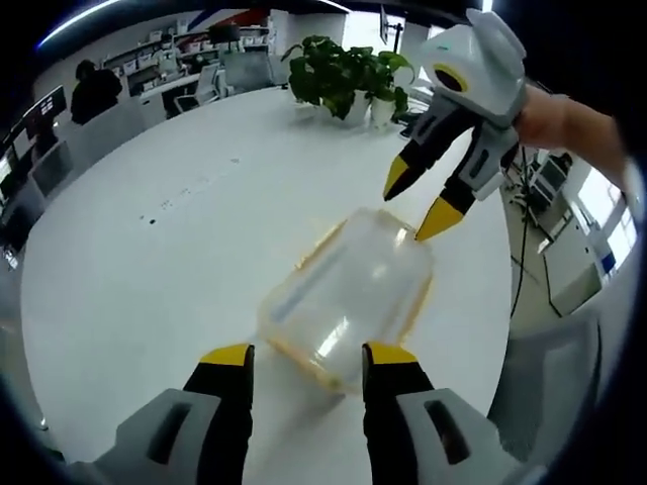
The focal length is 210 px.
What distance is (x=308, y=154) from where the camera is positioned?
0.435 m

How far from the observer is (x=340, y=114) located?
54.4cm

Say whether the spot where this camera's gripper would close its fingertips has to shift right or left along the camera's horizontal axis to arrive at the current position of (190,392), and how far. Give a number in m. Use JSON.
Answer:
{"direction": "left", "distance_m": 0.043}

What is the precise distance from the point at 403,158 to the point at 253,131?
1.495 feet

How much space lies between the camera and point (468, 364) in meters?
0.192

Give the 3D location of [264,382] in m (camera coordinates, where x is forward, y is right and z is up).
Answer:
(0.175, -0.053, -0.135)

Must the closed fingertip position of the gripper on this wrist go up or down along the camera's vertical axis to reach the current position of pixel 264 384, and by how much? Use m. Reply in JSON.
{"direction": "down", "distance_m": 0.086}

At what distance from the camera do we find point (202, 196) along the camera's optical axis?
323mm

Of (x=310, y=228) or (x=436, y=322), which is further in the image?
(x=310, y=228)

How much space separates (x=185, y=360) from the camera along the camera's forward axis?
172 millimetres

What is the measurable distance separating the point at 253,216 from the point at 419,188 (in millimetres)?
332

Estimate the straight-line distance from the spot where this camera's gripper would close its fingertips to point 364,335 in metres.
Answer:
0.115

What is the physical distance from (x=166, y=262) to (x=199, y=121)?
1.909 feet

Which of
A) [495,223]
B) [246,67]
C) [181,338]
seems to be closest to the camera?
[181,338]

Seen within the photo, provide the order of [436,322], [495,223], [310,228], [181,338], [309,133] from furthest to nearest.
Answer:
[309,133] → [495,223] → [310,228] → [436,322] → [181,338]

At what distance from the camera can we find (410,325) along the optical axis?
22.5 centimetres

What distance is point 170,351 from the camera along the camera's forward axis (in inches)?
6.82

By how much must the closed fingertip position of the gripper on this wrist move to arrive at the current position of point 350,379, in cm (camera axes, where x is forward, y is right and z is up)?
(6.0, 3.5, -8.5)

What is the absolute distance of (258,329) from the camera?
0.681 feet

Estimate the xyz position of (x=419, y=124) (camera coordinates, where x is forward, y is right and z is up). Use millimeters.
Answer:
(169, 98, 117)

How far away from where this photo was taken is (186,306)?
8.25 inches

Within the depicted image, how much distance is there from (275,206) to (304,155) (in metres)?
0.175

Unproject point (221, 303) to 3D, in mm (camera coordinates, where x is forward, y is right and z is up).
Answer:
(219, -109, -66)

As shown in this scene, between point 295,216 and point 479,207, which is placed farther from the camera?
point 479,207

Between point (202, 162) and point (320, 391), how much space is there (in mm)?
463

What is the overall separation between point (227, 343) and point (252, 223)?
6.61 inches

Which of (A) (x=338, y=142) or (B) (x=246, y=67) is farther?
(B) (x=246, y=67)
